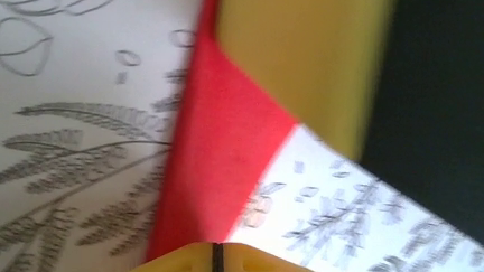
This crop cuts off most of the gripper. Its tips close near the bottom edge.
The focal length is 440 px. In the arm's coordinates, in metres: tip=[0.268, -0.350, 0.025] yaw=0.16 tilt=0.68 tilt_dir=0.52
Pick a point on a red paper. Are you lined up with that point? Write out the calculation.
Red paper: pixel (217, 137)
Going straight down, the gripper lands at: (193, 244)
Offset right in the image ≈ 0.007 m
Offset up in the image ≈ 0.024 m
Image right, in the arm's axes = (cos(yaw), sin(yaw)) = (cos(0.16), sin(0.16)) = (0.987, 0.159)
Image up, in the arm's axes = (-sin(yaw), cos(yaw)) = (-0.159, 0.987)
Move = offset right × image right + offset up × image up = 0.007 × (0.987, 0.159) + 0.024 × (-0.159, 0.987) = (0.003, 0.025) m
Target = tip + move = (0.268, -0.350) + (0.003, 0.025) = (0.271, -0.325) m
Distance to move = √(0.003² + 0.025²) = 0.025 m
Lined up (within 0.02 m)? 0.025 ≥ 0.02, so no
